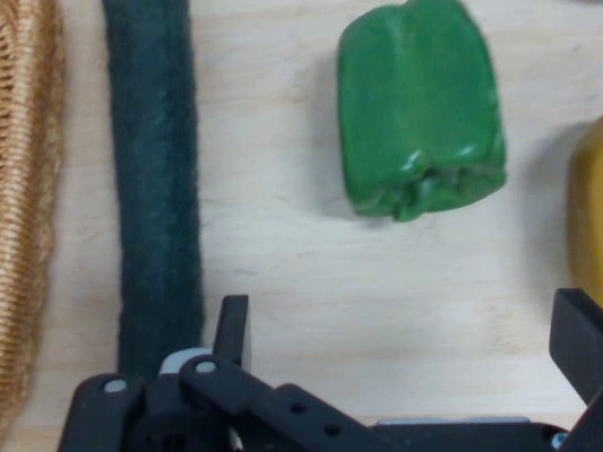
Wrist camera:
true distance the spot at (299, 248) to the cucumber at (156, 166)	73 millimeters
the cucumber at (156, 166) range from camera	285 millimeters
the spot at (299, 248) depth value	309 millimeters
